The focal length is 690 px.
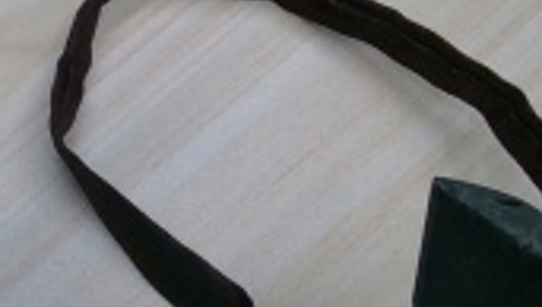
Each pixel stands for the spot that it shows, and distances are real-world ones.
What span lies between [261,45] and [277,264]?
2.64 inches

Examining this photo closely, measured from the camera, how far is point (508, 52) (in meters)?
0.214

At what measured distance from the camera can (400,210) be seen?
182 mm

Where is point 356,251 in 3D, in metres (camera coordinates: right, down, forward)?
(0.020, 0.024, 0.175)

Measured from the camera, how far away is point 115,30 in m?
0.198

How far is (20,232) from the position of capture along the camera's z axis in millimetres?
162

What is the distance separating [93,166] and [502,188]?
105 mm

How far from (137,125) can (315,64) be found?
5.4cm

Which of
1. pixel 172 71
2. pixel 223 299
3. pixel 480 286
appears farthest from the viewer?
pixel 172 71

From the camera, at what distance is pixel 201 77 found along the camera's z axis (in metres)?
0.194

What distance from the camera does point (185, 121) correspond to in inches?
7.32

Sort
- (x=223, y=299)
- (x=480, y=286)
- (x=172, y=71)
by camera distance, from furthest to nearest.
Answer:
(x=172, y=71) → (x=223, y=299) → (x=480, y=286)

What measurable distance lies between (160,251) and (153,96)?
0.154 feet

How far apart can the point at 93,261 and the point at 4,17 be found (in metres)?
0.083

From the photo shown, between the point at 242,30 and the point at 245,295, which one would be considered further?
the point at 242,30

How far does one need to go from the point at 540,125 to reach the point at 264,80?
7.3cm

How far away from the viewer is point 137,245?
0.538ft

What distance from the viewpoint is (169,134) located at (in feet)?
0.601

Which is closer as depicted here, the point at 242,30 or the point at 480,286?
the point at 480,286

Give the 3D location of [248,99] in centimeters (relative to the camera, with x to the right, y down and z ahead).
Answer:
(-0.7, -1.5, 19.3)

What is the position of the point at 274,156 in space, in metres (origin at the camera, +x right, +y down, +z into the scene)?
(0.000, 0.001, 0.185)

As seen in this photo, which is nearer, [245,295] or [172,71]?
[245,295]

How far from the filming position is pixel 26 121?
178 mm
